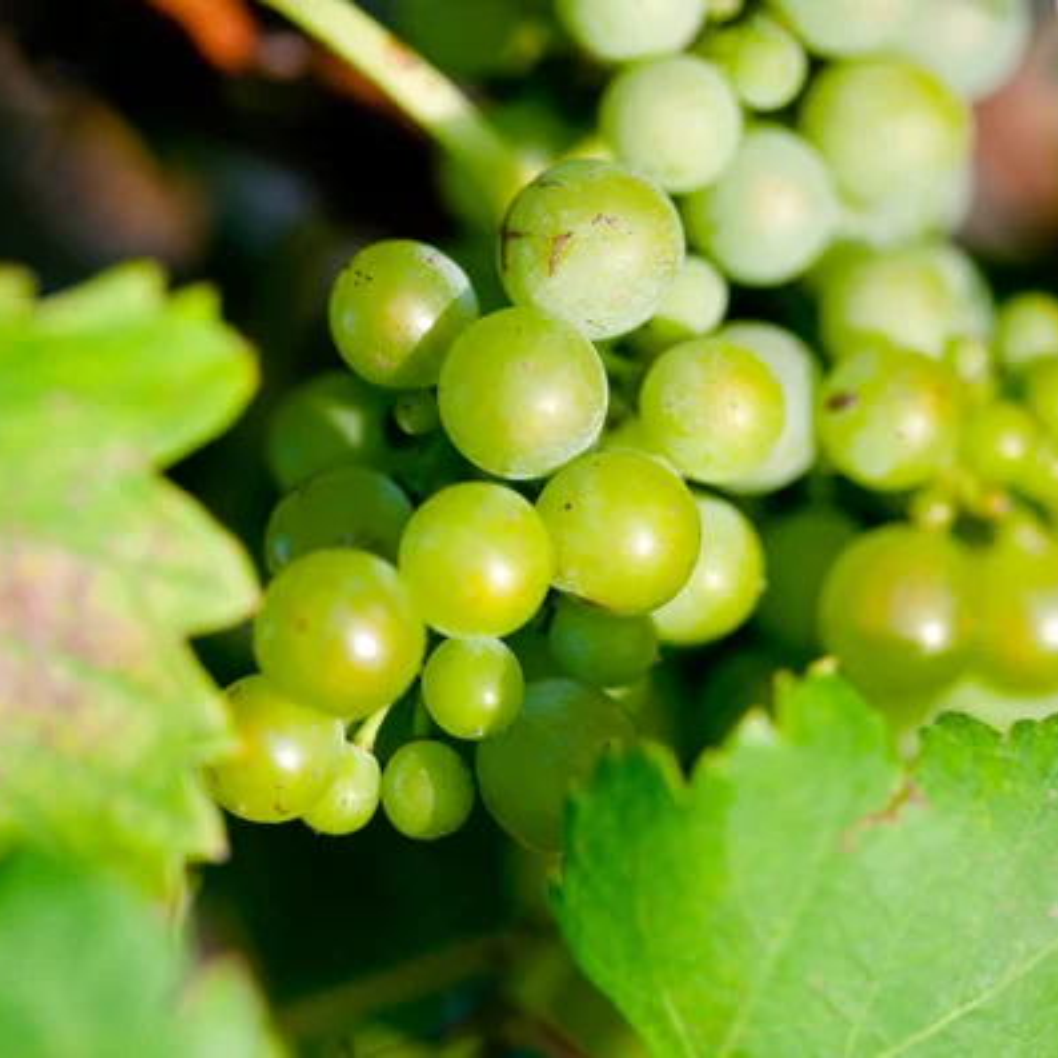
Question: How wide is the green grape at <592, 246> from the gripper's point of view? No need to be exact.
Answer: 14mm

